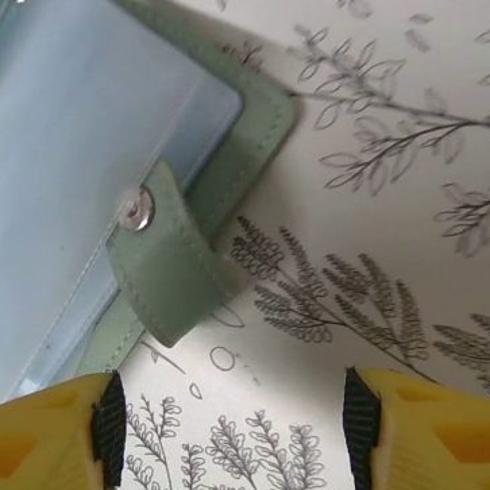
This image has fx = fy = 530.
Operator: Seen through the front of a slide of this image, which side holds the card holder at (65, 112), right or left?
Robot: Left.
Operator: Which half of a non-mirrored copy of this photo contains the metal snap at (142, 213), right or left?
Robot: Left.
